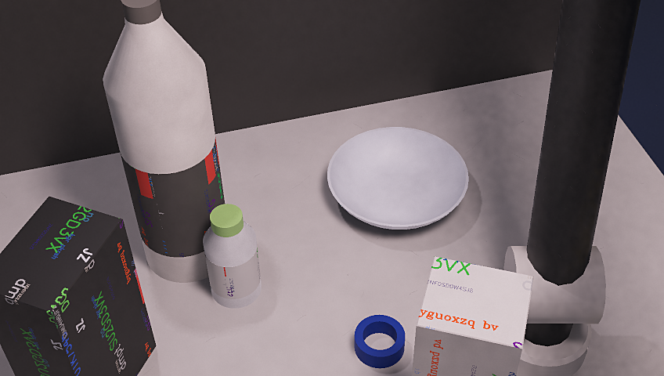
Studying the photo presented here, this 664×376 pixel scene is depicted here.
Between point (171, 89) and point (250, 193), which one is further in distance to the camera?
point (250, 193)

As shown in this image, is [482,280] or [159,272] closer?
[482,280]

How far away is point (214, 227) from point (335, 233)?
17.2cm

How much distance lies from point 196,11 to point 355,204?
26.3 centimetres

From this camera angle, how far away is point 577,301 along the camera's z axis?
0.768 metres

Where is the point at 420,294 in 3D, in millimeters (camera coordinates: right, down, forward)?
(88, 106, 910)

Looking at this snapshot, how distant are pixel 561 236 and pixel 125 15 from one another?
392 millimetres

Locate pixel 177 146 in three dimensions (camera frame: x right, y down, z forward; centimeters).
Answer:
(-13.4, -3.6, 79.3)

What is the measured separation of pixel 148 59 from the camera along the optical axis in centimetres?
74.5

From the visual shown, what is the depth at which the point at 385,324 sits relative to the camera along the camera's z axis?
0.866 meters

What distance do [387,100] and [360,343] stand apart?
36.9 cm

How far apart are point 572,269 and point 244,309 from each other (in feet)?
1.059

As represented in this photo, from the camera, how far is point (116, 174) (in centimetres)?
103.3

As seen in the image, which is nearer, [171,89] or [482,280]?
[482,280]

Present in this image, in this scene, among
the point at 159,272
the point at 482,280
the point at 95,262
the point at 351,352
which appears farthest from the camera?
the point at 159,272

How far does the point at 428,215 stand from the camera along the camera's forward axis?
0.973 m

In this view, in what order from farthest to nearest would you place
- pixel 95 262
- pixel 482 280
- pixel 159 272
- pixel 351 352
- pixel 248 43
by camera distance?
pixel 248 43 → pixel 159 272 → pixel 351 352 → pixel 95 262 → pixel 482 280

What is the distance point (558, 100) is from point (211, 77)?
1.503ft

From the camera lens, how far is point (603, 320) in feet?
2.901

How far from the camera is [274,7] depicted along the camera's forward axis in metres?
0.976

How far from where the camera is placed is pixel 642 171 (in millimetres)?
1026

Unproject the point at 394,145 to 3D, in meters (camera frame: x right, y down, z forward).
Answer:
(0.070, -0.048, 1.034)

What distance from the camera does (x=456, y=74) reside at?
3.660ft
